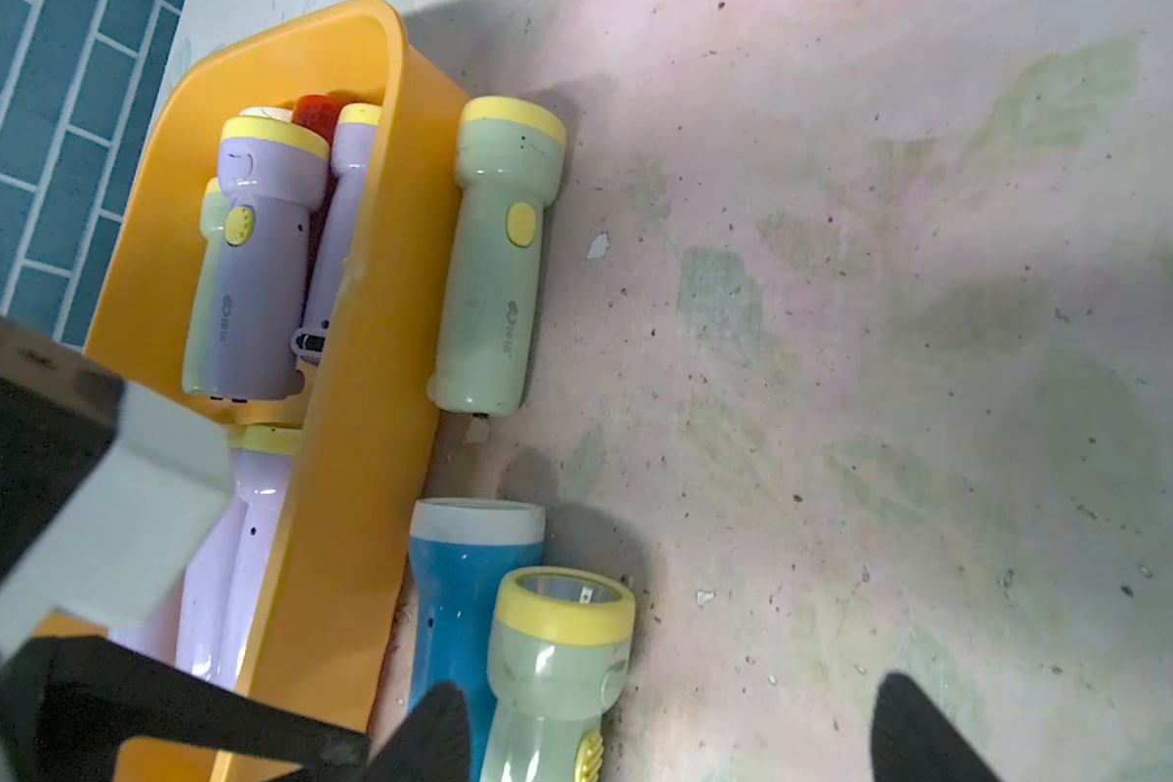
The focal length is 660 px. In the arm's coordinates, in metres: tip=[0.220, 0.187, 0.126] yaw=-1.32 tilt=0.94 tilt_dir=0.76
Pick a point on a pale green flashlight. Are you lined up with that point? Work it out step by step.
Pale green flashlight: pixel (561, 614)
Going straight down, the gripper lands at: (883, 636)
Gap right in the image ≈ -0.084 m
Gap up in the image ≈ 0.004 m
Image right, in the arm's axes = (cos(yaw), sin(yaw)) = (cos(-1.32), sin(-1.32)) = (0.248, -0.969)
Image up, in the arm's axes = (-sin(yaw), cos(yaw)) = (0.969, 0.248)
Move = gap right · image right + gap up · image up = -0.084 · (0.248, -0.969) + 0.004 · (0.969, 0.248) = (-0.017, 0.082) m
Target = tip + move = (0.220, 0.187) + (-0.017, 0.082) = (0.203, 0.269) m
Distance to move = √((-0.017)² + 0.082²) = 0.084 m
Lined up (within 0.02 m)? 0.084 ≥ 0.02, so no
